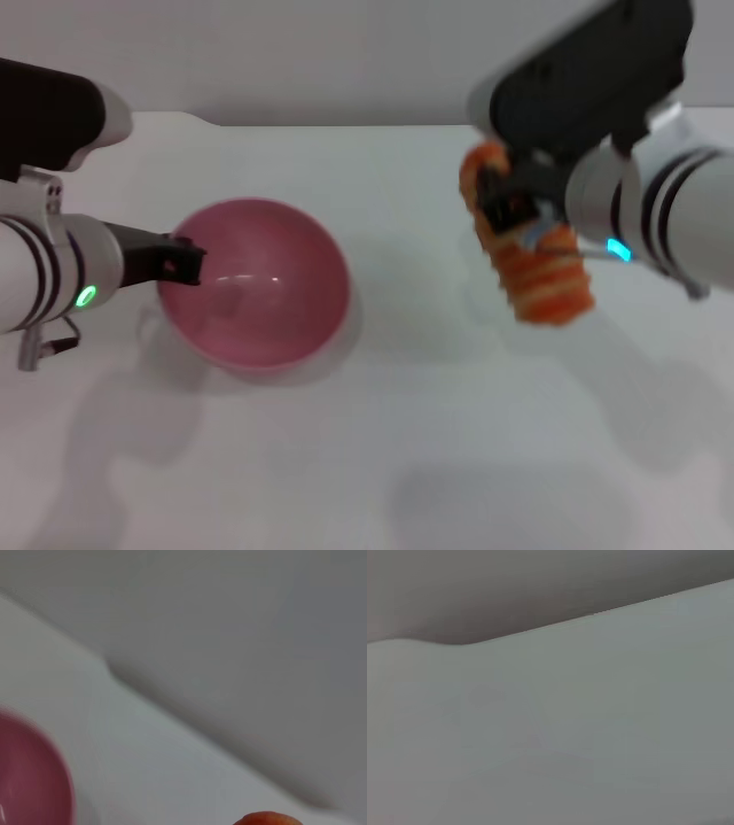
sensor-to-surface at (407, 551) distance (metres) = 0.38
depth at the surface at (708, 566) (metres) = 0.48
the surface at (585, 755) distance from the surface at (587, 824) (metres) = 0.04
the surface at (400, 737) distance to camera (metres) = 0.38
